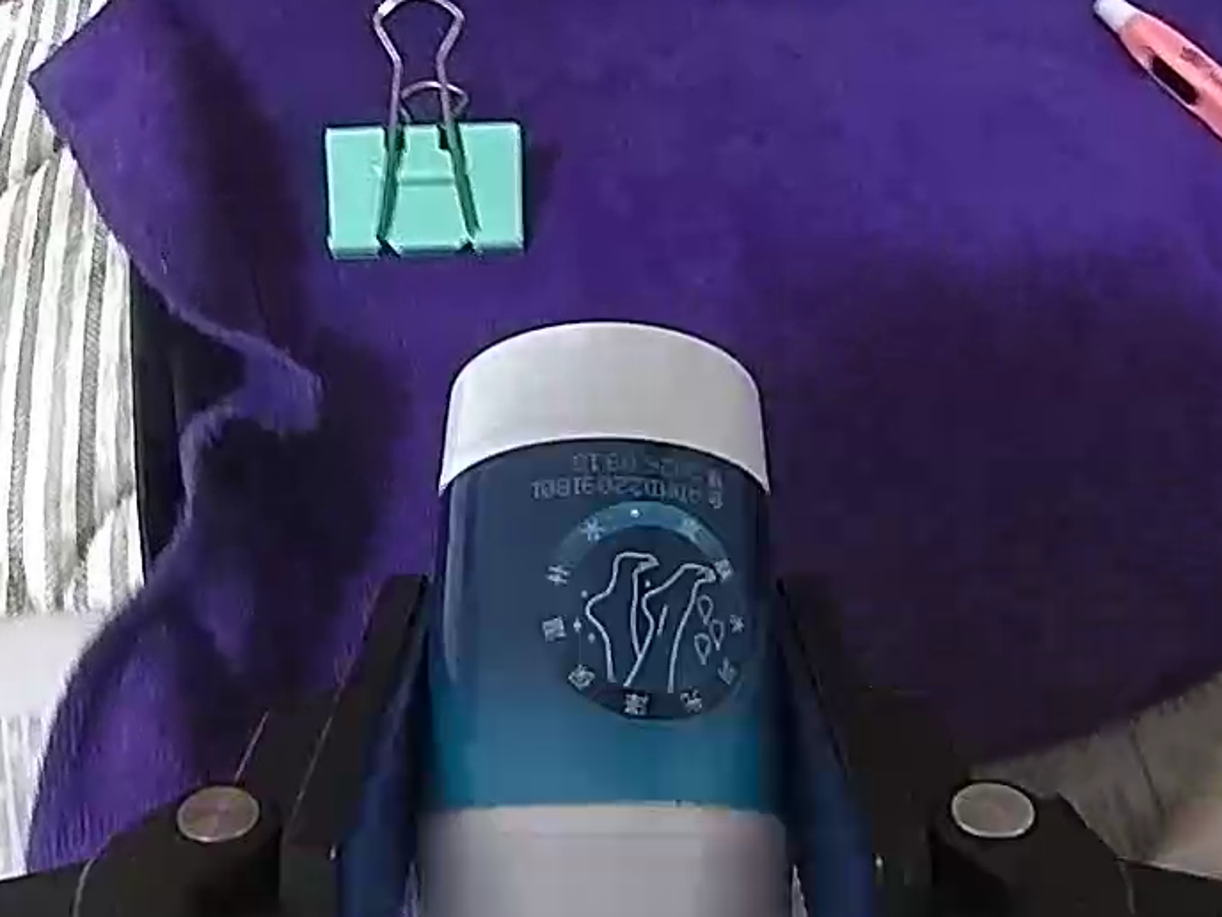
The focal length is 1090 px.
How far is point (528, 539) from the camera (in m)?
0.098
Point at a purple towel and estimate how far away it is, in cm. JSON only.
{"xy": [1084, 406], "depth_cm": 21.8}
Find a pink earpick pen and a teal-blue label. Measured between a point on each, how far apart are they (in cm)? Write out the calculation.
Pink earpick pen: at (1164, 52), depth ~ 27.7 cm
Teal-blue label: at (601, 573), depth ~ 9.4 cm
Offset across the image ~ 19.1 cm
Depth offset = 27.7 - 9.4 = 18.3 cm
Distance = sqrt(offset across the image**2 + depth offset**2) = sqrt(19.1**2 + 18.3**2) = 26.5 cm
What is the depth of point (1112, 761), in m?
0.179
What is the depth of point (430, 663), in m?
0.101
